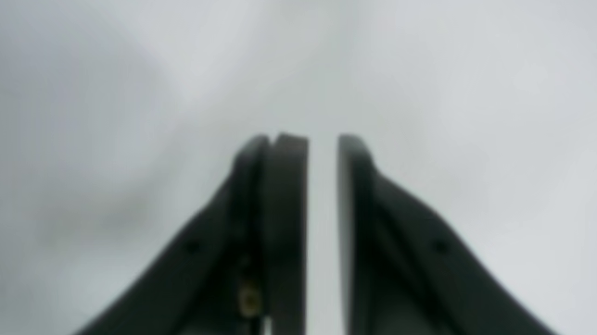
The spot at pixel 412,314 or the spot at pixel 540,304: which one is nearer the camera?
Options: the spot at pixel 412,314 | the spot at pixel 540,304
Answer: the spot at pixel 412,314
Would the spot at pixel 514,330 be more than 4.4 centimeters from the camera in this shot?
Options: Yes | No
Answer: Yes
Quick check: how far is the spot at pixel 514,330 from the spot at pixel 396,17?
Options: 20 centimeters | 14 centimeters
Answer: 20 centimeters
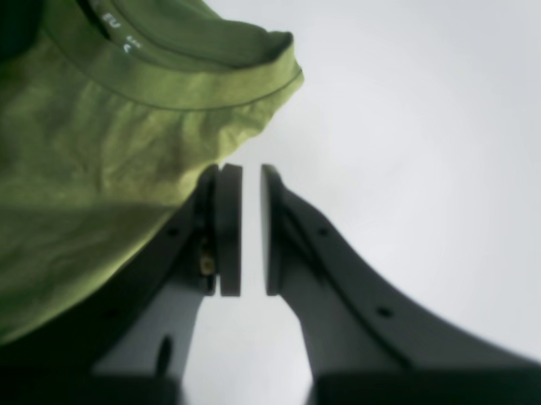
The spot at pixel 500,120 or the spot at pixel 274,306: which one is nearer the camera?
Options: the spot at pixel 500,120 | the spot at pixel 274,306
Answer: the spot at pixel 274,306
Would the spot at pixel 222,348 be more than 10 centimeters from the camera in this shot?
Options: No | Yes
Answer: Yes
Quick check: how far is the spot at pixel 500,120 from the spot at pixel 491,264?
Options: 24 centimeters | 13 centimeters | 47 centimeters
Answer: 13 centimeters
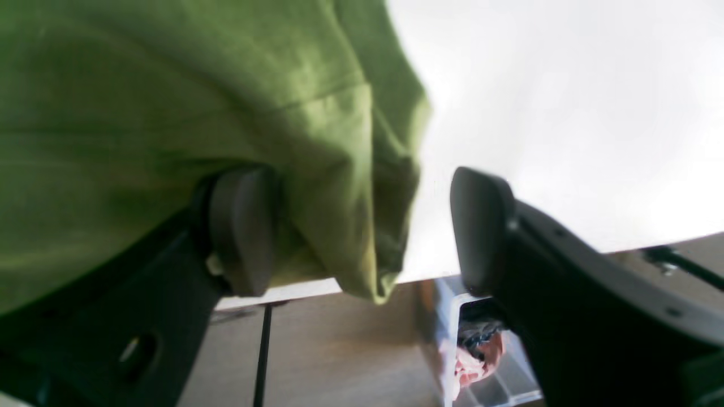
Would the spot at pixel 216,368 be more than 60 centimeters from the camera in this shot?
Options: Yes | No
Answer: Yes
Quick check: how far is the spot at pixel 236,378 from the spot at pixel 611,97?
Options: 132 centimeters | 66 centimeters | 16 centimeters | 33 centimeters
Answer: 132 centimeters
